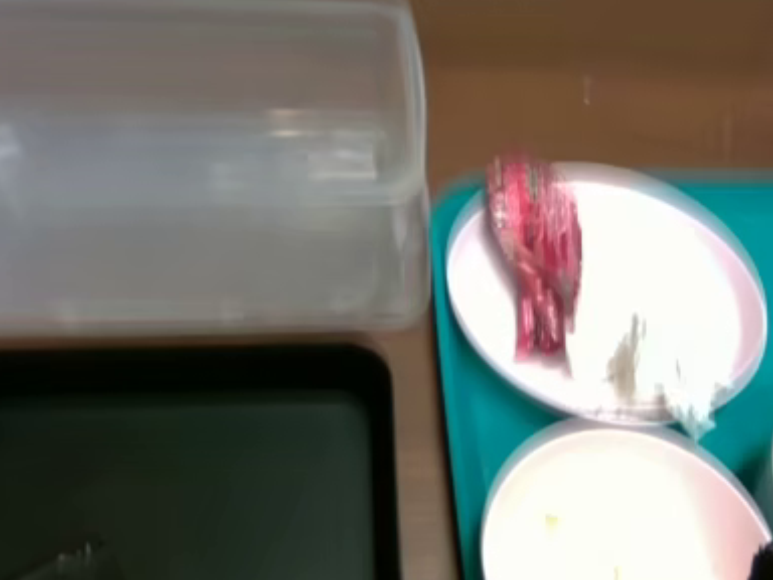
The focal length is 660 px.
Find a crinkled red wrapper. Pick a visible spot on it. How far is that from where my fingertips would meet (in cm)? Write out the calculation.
Where the fingertips would meet: pixel (432, 565), depth ≈ 9.5 cm
Crinkled red wrapper: pixel (528, 192), depth ≈ 39.9 cm
Ahead = object depth − fingertip depth = 39.9 − 9.5 = 30.4 cm
Right of the fingertips ≈ 5.5 cm
Down from the fingertips ≈ -12.0 cm
Straight-line distance = √(ahead² + right² + down²) = √(30.4² + 5.5² + (-12.0)²) = 33.1 cm
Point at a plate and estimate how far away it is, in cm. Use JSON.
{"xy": [663, 252], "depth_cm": 41.7}
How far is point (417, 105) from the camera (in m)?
0.336
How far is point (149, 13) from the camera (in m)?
0.386
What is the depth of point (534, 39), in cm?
55.3
